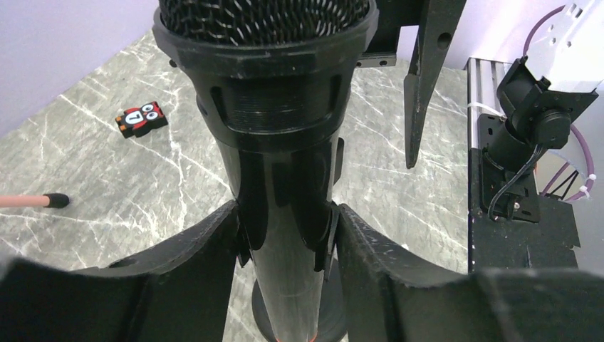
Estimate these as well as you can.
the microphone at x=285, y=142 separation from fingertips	72 mm.
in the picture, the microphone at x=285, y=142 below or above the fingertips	Above.
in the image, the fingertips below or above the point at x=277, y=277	Above.
